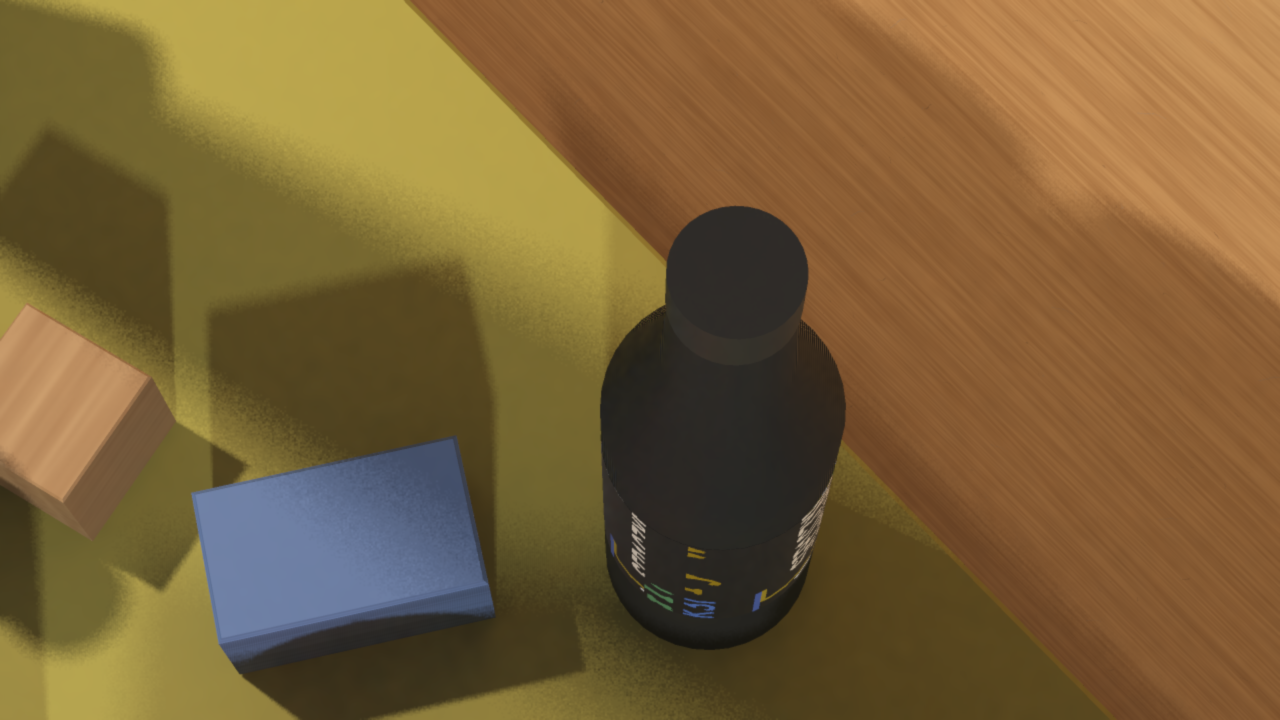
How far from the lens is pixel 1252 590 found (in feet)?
3.339

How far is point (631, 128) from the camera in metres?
1.249

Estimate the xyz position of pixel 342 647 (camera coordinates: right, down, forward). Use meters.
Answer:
(-0.086, 0.083, 0.753)

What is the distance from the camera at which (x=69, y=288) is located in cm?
79.4

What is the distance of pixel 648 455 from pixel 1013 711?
0.188 m

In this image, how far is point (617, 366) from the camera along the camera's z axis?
2.072 feet

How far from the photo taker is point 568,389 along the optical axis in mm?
784

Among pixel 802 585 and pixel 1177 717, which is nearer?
pixel 802 585

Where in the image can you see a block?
(73, 421)

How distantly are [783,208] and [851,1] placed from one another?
228 millimetres

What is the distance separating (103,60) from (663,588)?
0.856 ft

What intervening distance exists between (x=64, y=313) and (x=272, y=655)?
0.130m

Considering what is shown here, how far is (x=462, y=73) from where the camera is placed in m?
0.818

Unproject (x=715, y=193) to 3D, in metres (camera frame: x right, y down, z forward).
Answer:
(0.035, -0.077, 1.214)

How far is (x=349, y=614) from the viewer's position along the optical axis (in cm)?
72.0

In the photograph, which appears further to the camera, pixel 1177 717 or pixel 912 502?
pixel 912 502

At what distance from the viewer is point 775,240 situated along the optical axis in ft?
1.811

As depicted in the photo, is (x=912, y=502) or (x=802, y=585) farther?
(x=912, y=502)
